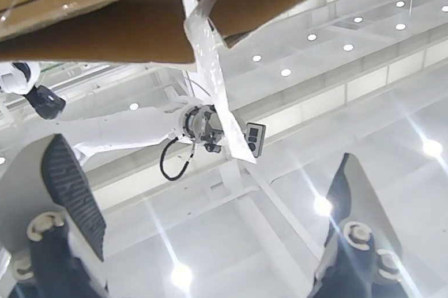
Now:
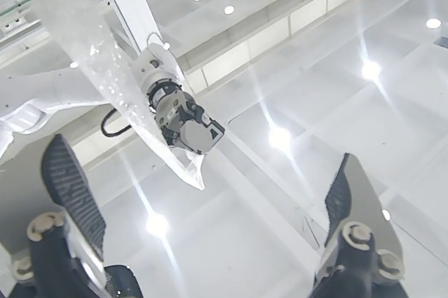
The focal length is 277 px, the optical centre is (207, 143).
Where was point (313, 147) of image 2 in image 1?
hidden
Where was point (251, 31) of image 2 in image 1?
[306, 95]
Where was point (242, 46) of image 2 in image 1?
[295, 108]
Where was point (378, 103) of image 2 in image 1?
[440, 185]
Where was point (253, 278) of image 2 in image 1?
out of view
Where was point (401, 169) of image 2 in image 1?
out of view
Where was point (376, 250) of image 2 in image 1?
on the gripper
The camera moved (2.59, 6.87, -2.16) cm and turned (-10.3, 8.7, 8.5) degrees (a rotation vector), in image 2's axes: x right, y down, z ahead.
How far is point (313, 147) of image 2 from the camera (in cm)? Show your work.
Match in image 1: hidden, so can't triangulate
Depth by eye ~ 540.2 cm
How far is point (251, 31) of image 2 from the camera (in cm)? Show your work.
Match in image 1: (306, 95)
Lens distortion: small
Corrected for the turn = (306, 95) rotated by (10.3, -8.7, -8.5) degrees = (253, 33)
Shift in x = 253 - 251 = 2 px, too small to triangulate
Depth by eye ~ 664.0 cm
